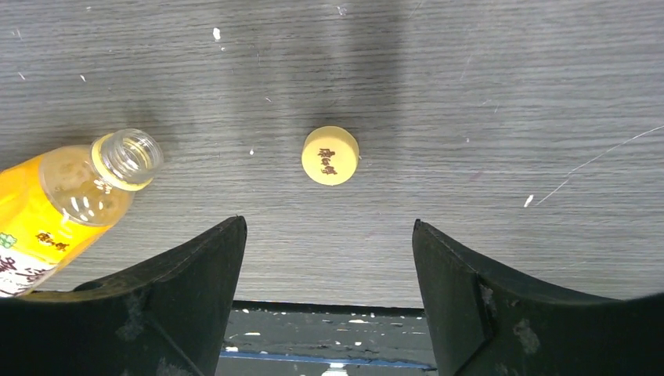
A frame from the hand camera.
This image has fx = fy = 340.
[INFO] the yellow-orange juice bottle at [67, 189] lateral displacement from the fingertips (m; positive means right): -0.127
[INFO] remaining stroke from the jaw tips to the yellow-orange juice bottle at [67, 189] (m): 0.021
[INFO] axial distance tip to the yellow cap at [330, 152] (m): 0.042
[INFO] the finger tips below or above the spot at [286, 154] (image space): below
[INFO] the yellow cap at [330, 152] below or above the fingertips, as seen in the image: above
